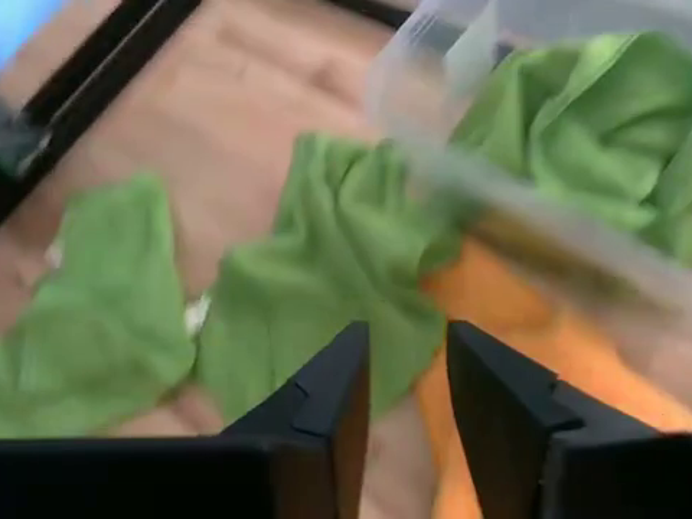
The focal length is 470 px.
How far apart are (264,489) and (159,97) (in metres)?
0.548

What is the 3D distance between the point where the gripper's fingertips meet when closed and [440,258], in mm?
235

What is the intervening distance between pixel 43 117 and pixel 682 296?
1.952 feet

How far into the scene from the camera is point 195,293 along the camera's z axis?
418mm

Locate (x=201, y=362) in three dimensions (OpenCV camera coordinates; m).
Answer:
(-0.117, 0.084, 0.385)

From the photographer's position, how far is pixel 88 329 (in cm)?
37.3

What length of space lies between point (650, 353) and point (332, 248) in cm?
24.0

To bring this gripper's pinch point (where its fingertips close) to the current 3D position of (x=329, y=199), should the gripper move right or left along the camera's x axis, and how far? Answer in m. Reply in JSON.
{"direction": "left", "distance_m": 0.028}

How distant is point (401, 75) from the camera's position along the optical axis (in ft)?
0.911

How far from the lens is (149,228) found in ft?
1.416

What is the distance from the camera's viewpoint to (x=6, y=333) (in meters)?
0.408

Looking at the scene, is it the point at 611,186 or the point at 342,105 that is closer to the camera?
the point at 611,186

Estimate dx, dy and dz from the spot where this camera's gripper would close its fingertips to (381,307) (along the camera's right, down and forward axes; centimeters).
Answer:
(1.0, 1.6, 22.5)

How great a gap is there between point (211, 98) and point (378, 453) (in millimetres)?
382

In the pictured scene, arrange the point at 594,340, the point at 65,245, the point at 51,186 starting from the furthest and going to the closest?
the point at 51,186, the point at 65,245, the point at 594,340

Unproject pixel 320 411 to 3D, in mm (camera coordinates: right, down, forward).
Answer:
(-3, 21, 64)

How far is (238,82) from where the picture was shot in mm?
492

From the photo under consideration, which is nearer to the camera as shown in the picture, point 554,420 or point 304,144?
point 554,420

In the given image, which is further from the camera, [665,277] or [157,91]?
[157,91]

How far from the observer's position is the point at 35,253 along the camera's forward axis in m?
0.477

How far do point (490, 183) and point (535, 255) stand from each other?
12.3 centimetres

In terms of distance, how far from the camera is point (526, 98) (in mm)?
296

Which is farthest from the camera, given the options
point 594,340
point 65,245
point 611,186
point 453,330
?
point 65,245

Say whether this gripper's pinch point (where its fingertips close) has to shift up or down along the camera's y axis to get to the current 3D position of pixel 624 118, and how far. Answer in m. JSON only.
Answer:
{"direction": "up", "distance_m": 0.101}

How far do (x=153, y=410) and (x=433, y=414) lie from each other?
228 millimetres

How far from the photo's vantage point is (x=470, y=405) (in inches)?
3.39

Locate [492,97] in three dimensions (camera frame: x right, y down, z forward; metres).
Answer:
(0.097, -0.107, 0.304)
